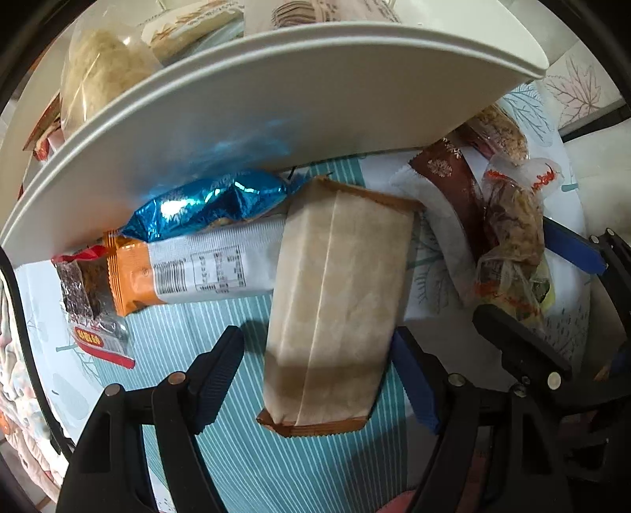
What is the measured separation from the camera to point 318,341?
3.80 inches

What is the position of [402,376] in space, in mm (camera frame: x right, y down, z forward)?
(38, 47, 94)

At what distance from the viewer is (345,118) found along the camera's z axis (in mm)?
67

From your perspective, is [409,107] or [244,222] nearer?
[409,107]

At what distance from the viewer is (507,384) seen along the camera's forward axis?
0.392 ft

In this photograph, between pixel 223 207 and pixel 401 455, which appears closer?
pixel 223 207

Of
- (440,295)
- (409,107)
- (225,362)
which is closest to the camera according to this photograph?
(409,107)

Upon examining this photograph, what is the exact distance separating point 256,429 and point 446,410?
4.52 inches

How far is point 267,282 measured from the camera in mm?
102

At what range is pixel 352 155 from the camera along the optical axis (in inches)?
4.50

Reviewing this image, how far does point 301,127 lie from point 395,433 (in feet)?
0.552

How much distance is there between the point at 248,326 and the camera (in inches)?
4.72

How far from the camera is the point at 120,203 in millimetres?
77

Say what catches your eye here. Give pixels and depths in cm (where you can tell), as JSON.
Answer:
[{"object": "long beige packet", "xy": [335, 292], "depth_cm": 9.6}, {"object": "blue foil pack", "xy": [213, 201], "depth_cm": 7.3}, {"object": "orange-and-white packet", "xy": [189, 272], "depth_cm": 10.0}, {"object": "brown packet", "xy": [450, 178], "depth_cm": 10.0}, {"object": "white bin", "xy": [276, 107], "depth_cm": 5.3}, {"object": "small red-and-silver pack", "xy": [91, 304]}]

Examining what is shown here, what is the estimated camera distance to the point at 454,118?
0.235 ft

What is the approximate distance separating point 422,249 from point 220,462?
196 mm

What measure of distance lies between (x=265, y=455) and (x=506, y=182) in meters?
0.217

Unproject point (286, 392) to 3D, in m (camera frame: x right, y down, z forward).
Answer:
(-0.012, 0.055, 0.096)
